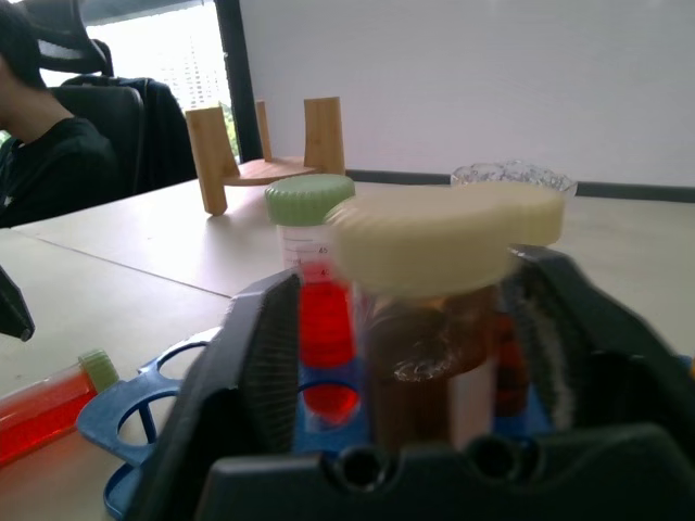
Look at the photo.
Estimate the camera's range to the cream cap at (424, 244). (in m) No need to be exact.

0.08 metres

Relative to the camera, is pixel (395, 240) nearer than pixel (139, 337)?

yes

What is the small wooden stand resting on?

The table

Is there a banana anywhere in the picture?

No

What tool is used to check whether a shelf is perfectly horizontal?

A spirit level

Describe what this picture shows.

A black gripper is around a cream-capped container of brownish liquid on a table, with tubes of red liquid, blue plastic holders and a wooden stand nearby, and a person sitting in the background.

